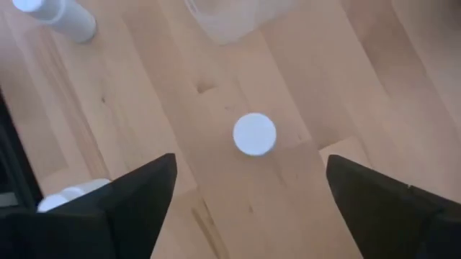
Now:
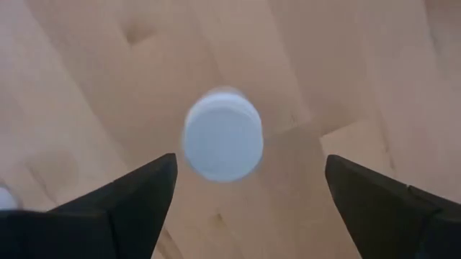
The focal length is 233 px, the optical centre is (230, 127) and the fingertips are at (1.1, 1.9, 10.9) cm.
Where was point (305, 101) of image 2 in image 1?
[306, 125]
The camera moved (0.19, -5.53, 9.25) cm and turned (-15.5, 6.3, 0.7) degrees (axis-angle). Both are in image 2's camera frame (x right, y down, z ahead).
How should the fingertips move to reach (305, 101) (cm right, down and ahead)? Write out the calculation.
In image 1: (306, 125)
Lens distortion: small
Without the rotation = (306, 125) rotated by (15.5, -6.3, -0.7) degrees = (280, 60)
Parallax in y = 60 - 101 = -41 px
Pixels from centre = 60 - 127 = -67 px
Depth = (focal length * move down - pixels from centre * move ahead) / parallax = (233 * (-5.53) - (-67) * 9.25) / (-41) = (-1288.49 - (-619.75)) / (-41) = -668.74 / (-41) = 16.3 cm
Right of the camera = (x - centre x) * depth / focal length = (305 - 230) * 16.3 / 233 = 5.2 cm
Down from the camera = (y - centre y) * depth / focal length = (101 - 127) * 16.3 / 233 = -1.8 cm
Offset = (right, down, depth) - fingertips = (5.2, -1.8, 16.3) - (1.1, 1.9, 10.9) = (4.1, -3.7, 5.4) cm
Would closing now pinch that exact spot? no
